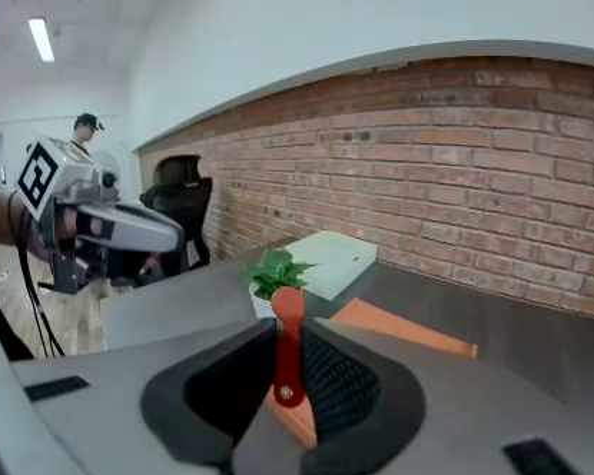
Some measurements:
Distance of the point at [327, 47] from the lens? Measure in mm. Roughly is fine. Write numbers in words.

five hundred sixty millimetres

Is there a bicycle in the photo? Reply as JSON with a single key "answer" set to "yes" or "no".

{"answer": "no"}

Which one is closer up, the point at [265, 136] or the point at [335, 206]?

the point at [335, 206]

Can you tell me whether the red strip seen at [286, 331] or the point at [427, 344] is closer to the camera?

the red strip seen at [286, 331]

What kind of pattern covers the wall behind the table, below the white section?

Reddish-brown brickwork

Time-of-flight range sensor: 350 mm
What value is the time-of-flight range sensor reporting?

350 mm

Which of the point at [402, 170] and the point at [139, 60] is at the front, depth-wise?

the point at [402, 170]

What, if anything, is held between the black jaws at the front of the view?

The gripper is holding a small red object with a rounded top.

